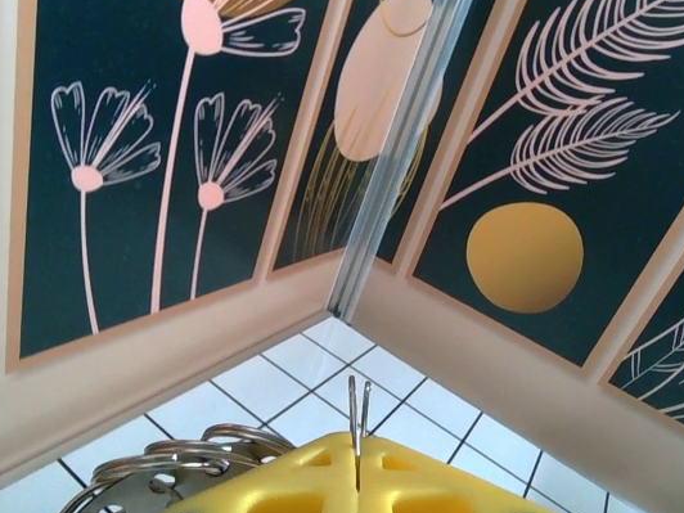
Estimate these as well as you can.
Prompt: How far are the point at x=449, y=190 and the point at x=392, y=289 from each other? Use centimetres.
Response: Approximately 21 centimetres.

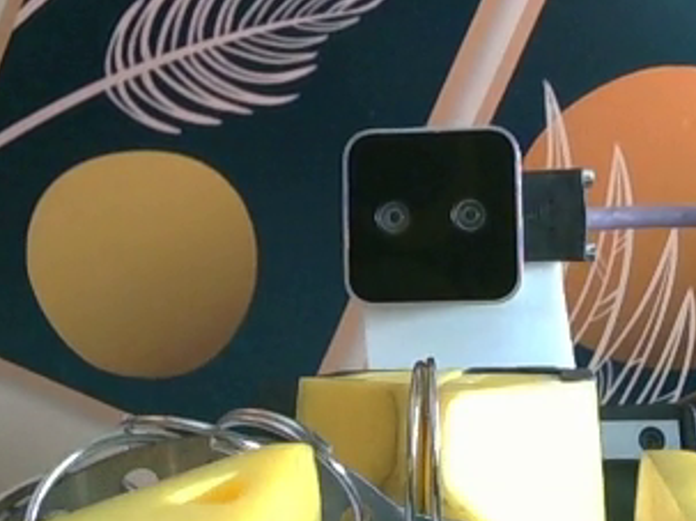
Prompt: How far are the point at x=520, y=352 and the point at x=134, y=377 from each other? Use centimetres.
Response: Approximately 57 centimetres.

